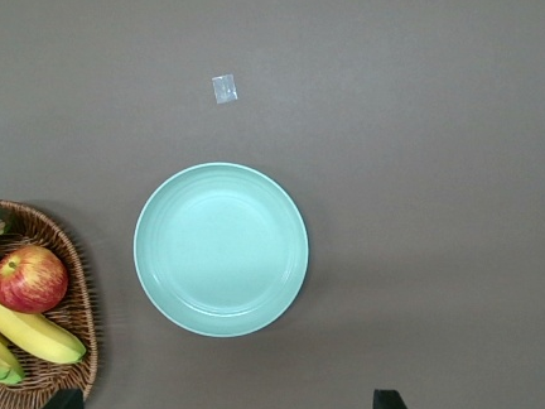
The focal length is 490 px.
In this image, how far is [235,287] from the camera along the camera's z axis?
565mm

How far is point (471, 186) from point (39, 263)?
483 mm

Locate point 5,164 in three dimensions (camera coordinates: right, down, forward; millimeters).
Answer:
(-320, -48, 576)

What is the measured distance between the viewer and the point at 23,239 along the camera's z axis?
567 mm

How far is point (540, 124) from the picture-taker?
21.31 inches

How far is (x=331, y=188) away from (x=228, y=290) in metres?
0.167

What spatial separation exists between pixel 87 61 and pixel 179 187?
0.596ft

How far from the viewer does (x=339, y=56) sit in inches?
21.53

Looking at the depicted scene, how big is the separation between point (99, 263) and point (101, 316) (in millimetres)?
65

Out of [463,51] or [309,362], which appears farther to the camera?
[309,362]

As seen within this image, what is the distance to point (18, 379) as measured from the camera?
1.769ft

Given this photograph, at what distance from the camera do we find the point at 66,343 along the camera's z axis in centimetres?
54.0

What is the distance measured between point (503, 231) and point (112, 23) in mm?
502

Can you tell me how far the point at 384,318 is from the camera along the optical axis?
0.566 m

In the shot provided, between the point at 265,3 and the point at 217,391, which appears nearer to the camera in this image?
the point at 265,3

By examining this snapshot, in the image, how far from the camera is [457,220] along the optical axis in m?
0.554

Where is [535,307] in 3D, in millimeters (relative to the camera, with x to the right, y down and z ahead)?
(299, 117, 557)

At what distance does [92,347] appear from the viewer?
21.91 inches

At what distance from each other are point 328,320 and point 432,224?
16.1 cm

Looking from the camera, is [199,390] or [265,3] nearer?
[265,3]

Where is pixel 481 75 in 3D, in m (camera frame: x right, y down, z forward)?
(0.228, -0.141, 0.541)
